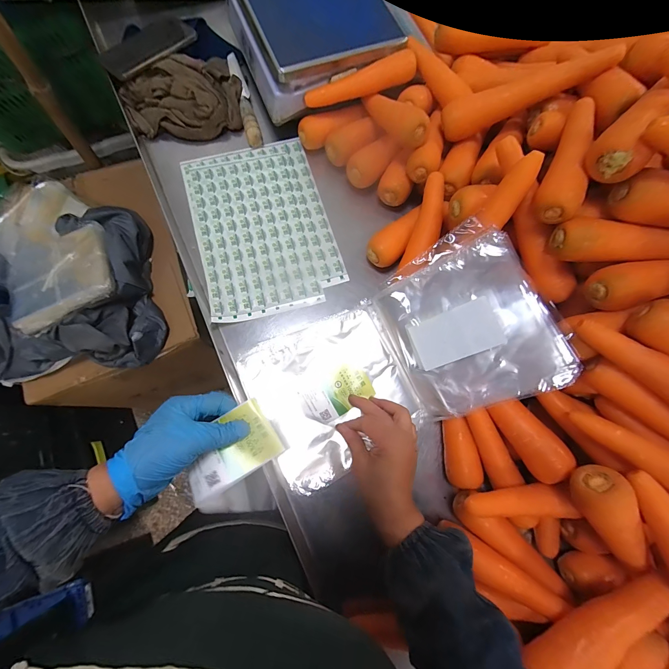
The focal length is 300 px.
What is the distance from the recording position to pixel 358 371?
1.366 ft

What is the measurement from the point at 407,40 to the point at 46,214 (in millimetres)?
808

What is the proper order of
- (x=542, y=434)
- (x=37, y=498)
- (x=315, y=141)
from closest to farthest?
(x=37, y=498)
(x=542, y=434)
(x=315, y=141)

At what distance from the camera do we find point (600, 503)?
283mm

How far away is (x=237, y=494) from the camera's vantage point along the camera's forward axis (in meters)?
0.38

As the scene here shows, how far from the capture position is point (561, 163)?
34.1cm

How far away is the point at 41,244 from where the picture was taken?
2.137 feet

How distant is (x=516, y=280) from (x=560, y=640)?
0.37 meters

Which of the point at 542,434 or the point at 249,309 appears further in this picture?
the point at 249,309

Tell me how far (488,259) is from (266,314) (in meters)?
0.30

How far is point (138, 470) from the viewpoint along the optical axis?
258 mm

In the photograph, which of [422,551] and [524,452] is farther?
[524,452]

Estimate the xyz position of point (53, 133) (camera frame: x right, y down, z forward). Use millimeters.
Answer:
(-733, -524, 792)

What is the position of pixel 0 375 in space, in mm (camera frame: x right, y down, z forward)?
(-689, 84, 627)

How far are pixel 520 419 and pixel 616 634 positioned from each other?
0.21 m

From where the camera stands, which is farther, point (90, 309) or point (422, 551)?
point (90, 309)

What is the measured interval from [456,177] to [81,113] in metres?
0.95

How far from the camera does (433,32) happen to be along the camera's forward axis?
0.51 meters

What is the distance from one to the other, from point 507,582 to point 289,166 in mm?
653

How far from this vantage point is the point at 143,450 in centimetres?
26.5

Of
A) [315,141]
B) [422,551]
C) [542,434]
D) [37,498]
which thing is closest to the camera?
[37,498]

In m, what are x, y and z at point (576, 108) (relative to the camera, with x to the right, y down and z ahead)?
(0.294, -0.274, 0.369)

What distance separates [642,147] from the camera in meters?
0.28
